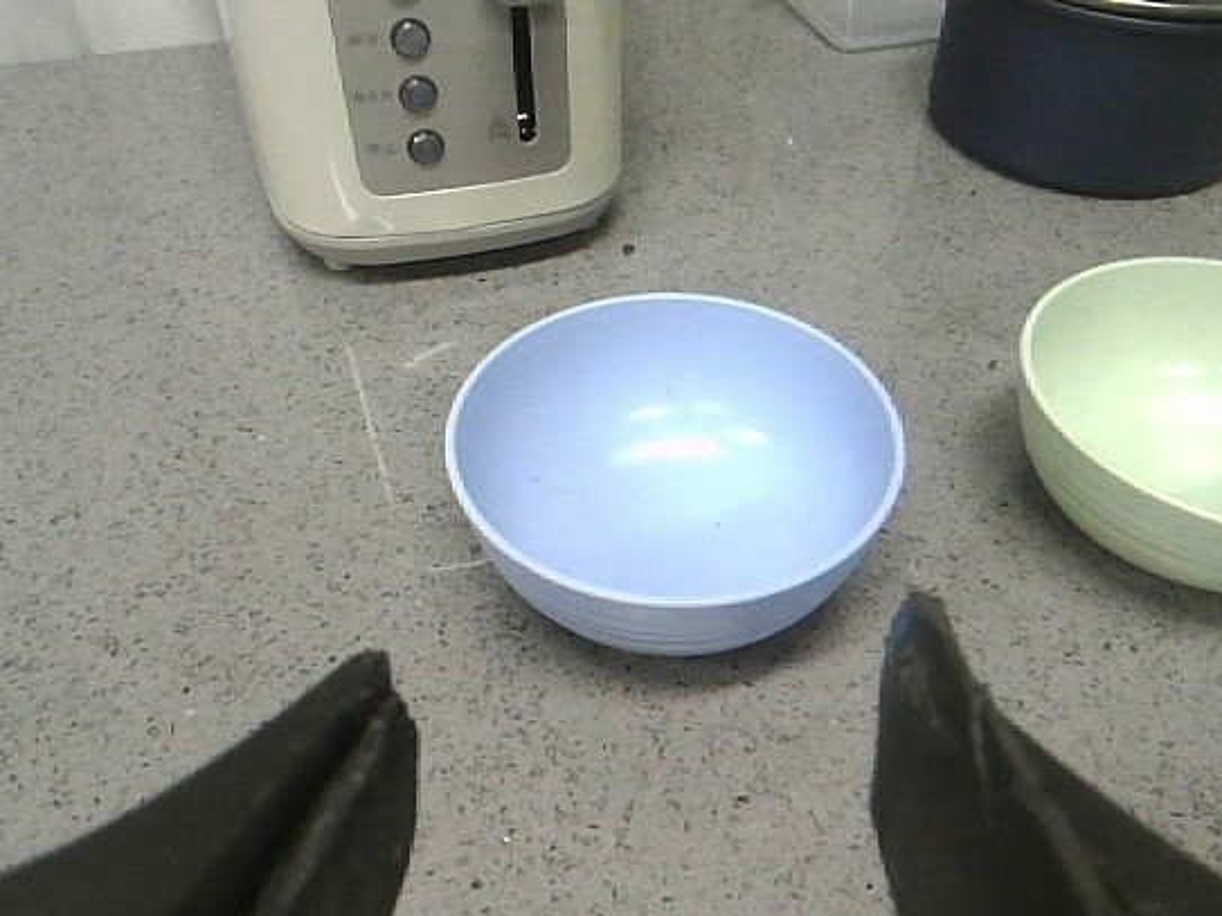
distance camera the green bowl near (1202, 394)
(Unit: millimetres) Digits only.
386
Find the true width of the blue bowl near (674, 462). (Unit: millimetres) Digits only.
127
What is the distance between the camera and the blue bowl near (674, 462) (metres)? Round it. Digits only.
0.38
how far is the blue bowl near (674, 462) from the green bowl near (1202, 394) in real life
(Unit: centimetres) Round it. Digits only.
18
